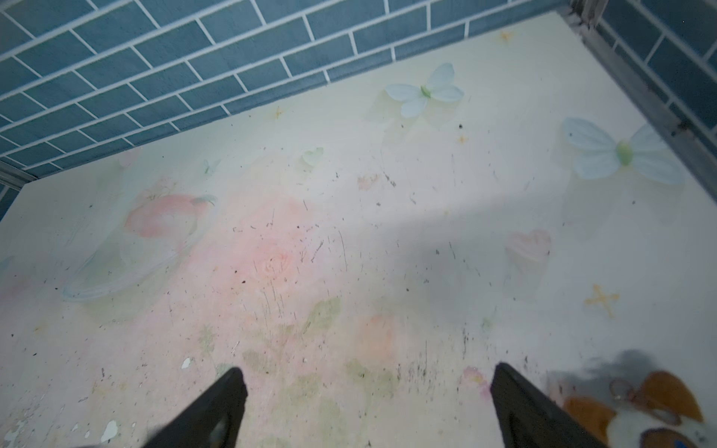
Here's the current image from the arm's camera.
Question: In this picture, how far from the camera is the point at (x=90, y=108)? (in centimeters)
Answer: 49.3

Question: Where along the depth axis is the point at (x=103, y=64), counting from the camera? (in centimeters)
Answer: 43.0

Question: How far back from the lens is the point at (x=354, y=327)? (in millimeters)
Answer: 257

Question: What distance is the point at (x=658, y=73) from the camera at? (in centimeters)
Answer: 32.1

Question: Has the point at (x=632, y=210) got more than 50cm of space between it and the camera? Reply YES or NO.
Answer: NO

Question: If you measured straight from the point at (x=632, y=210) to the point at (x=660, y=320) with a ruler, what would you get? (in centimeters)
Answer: 9.5

